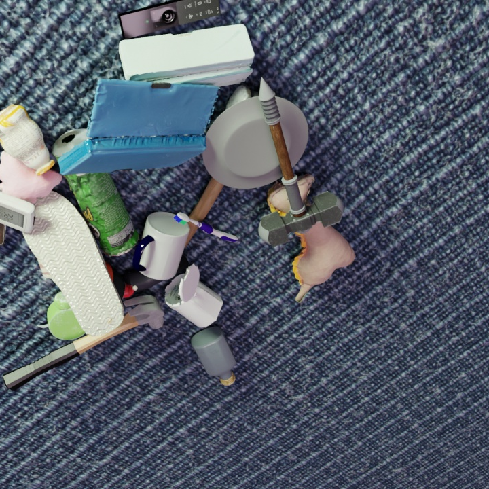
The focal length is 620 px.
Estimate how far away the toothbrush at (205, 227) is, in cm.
113.0
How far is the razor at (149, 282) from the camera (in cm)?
118.4
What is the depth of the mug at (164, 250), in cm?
110.9
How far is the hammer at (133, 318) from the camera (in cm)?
119.5
